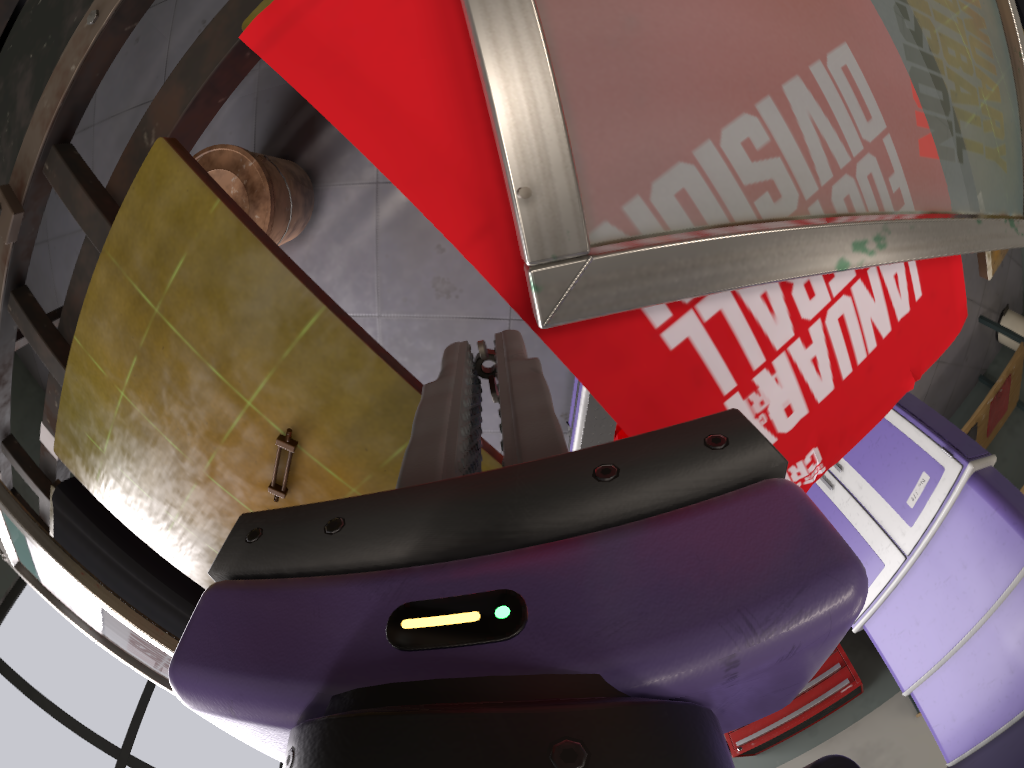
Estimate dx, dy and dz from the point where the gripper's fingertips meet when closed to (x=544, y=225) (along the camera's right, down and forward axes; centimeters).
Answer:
(2.7, -7.0, 1.7)

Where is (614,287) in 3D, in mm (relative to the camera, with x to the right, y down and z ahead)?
(56, -52, 219)

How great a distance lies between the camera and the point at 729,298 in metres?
0.255

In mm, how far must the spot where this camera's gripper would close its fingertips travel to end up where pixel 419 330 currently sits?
1108

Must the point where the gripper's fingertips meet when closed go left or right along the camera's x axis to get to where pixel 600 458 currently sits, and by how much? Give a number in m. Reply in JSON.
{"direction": "right", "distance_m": 0.026}

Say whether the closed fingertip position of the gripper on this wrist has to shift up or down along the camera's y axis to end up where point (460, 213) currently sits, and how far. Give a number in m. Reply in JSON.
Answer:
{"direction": "up", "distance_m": 0.085}

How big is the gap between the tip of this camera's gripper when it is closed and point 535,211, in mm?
81

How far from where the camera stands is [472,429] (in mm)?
137

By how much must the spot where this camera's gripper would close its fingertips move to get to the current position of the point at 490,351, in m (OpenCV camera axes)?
(0.001, -0.004, -0.004)

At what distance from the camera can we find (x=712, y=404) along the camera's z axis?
0.291 meters

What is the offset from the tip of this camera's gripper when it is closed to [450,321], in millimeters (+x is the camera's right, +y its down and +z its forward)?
(-174, -178, 1058)

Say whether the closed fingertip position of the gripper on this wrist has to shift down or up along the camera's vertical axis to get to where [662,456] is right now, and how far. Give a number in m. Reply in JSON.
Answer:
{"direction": "down", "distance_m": 0.023}

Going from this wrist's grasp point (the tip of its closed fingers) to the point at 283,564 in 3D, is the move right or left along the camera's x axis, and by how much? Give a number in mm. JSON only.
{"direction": "left", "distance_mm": 30}

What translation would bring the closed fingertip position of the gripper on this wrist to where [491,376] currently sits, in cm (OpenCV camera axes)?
(0.2, 0.7, -0.3)

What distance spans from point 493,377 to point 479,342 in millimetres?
20

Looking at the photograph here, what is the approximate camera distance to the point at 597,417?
120.4cm

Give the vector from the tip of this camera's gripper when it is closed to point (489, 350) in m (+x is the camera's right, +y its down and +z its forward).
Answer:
(0.001, -0.004, -0.003)

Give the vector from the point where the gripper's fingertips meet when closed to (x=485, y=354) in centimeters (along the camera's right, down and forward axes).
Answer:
(0.0, -0.2, -1.6)
